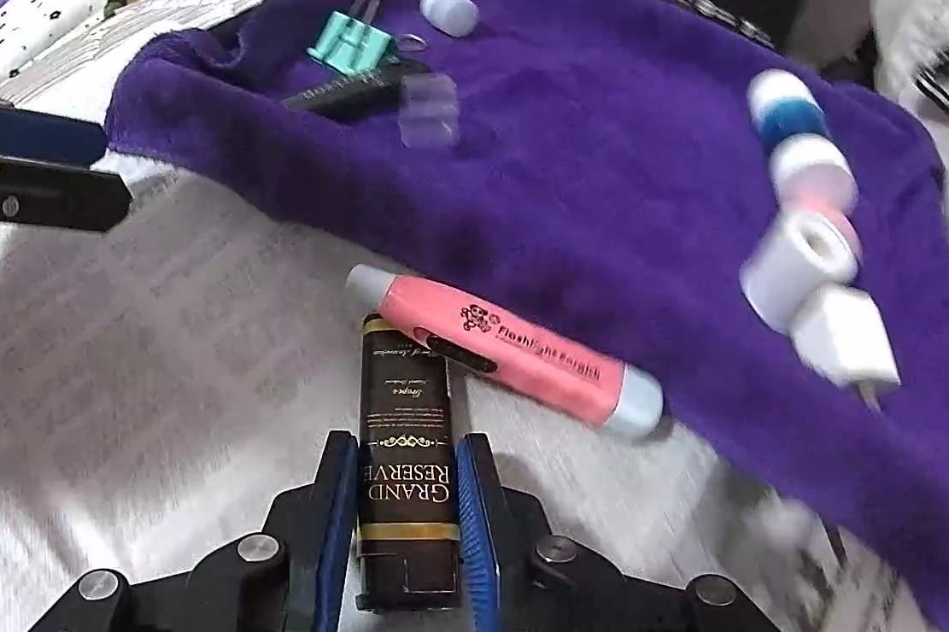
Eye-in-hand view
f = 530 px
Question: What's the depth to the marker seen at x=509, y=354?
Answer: 12.6 centimetres

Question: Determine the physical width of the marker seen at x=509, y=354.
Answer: 1.7 centimetres

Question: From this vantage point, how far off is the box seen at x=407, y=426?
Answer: 12.1 centimetres

